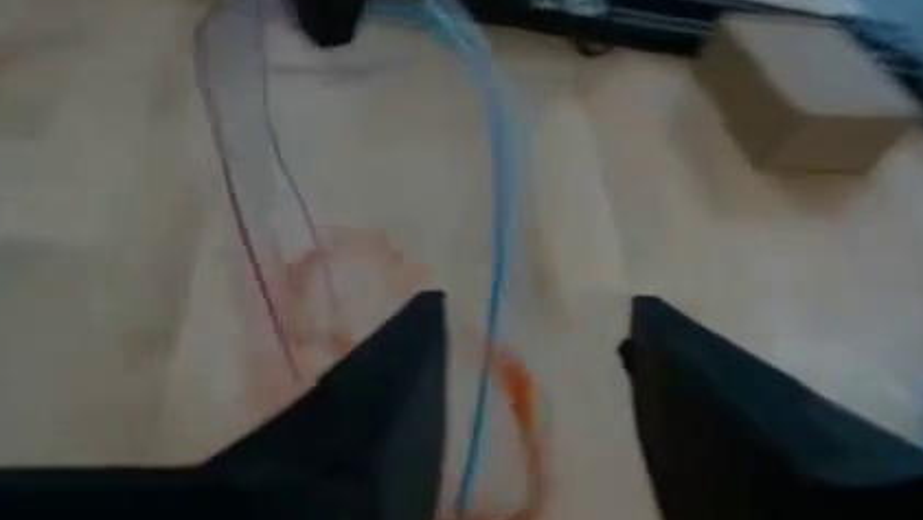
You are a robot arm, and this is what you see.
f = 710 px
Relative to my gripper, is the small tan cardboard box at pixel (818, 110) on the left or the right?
Right
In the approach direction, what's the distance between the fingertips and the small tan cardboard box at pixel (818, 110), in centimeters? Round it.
About 34 cm
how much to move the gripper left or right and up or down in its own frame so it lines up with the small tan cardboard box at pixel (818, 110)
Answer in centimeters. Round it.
21 cm to the right and 5 cm down
